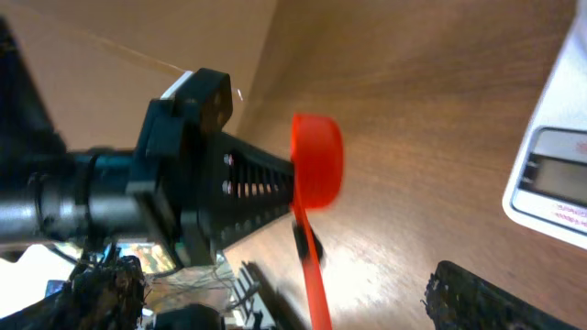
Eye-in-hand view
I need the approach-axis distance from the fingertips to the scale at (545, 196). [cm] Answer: 8.4
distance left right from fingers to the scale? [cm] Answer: right: 15.4
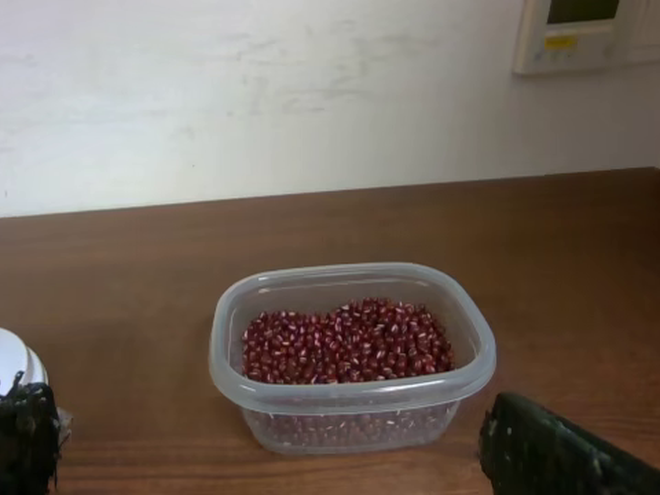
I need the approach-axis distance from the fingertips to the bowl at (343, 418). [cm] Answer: 10.9
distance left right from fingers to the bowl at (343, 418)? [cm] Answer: right: 3.5
